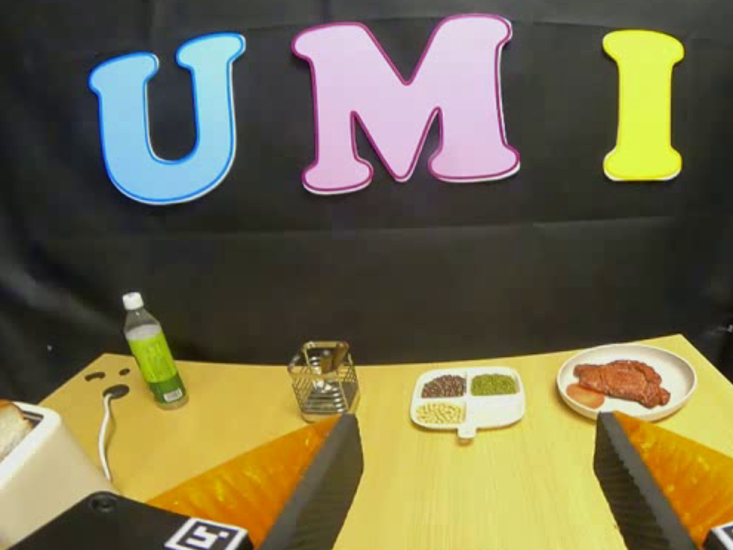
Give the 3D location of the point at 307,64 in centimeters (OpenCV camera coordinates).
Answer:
(-11.6, -39.2, 73.8)

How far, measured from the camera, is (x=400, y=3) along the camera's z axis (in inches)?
26.86

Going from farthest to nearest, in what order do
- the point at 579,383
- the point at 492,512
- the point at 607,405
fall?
the point at 579,383
the point at 607,405
the point at 492,512

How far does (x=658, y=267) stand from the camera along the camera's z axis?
780mm

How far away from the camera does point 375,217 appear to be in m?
0.81

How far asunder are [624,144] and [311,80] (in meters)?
0.55

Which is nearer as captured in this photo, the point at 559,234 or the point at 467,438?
the point at 467,438

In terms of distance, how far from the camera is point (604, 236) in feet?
2.53

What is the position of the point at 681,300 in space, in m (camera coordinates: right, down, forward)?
(0.601, 0.071, 0.798)

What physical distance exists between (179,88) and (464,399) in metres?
0.76

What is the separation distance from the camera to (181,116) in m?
0.80

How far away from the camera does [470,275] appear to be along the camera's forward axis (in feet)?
2.70

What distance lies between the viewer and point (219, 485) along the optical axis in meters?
0.11

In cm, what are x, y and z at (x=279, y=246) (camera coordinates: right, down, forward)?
(-15.6, -5.3, 84.9)

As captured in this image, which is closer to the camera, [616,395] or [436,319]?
[616,395]

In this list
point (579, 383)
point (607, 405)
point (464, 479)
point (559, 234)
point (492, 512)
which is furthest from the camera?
point (559, 234)

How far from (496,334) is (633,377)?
0.30m

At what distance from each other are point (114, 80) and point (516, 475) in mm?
992

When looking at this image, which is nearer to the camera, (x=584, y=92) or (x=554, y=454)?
(x=554, y=454)

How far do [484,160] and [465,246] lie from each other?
17.0 centimetres

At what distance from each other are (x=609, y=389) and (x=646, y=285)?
329mm

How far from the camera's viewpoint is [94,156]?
841 mm

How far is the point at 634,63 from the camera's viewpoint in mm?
655
